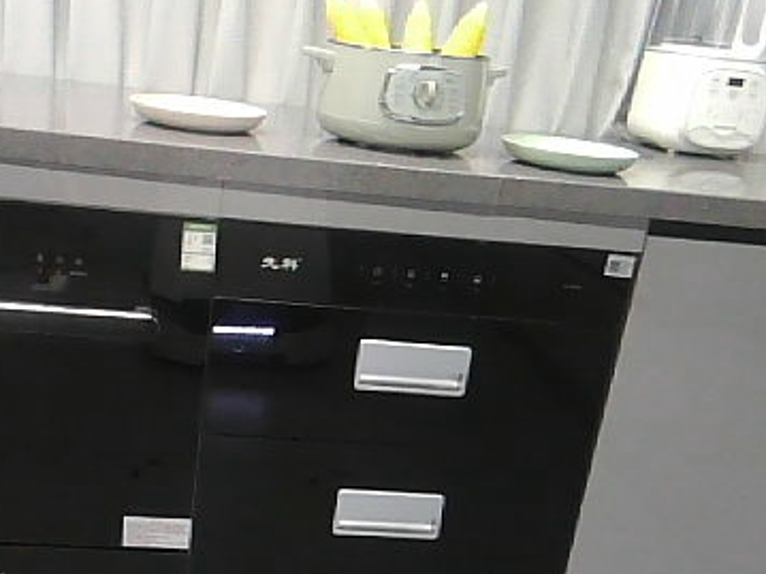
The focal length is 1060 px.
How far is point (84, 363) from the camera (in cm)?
144.8
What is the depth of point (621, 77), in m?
2.009
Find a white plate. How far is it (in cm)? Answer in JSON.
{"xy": [169, 109], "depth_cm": 144.1}
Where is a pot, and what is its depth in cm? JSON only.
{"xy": [383, 99], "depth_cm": 145.1}
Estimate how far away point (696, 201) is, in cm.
145.2
